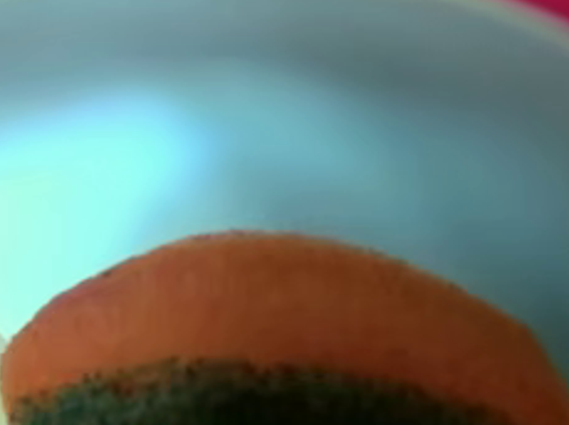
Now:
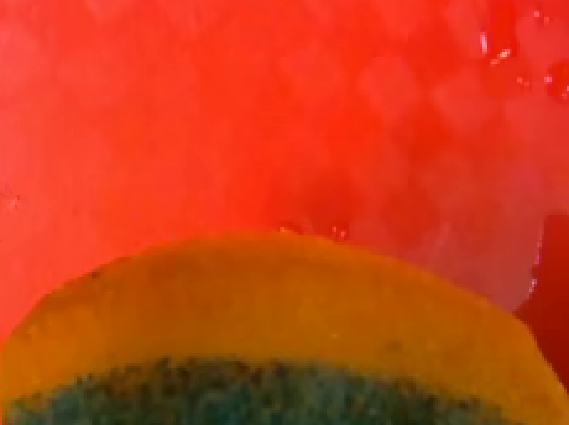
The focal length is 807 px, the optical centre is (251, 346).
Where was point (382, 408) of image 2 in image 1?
moved
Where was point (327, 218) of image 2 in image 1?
out of view
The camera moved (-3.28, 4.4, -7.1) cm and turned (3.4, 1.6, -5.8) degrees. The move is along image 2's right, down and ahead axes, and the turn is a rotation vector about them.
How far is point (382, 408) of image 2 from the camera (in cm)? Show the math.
Match in image 1: it moved, so can't triangulate
Depth ≈ 7.6 cm
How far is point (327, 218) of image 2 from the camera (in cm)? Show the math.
Match in image 1: out of view, so can't triangulate
Depth ≈ 17.6 cm
